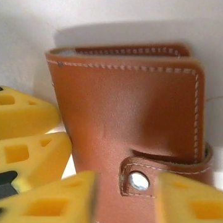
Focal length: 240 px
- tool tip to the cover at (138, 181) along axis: 0.008 metres
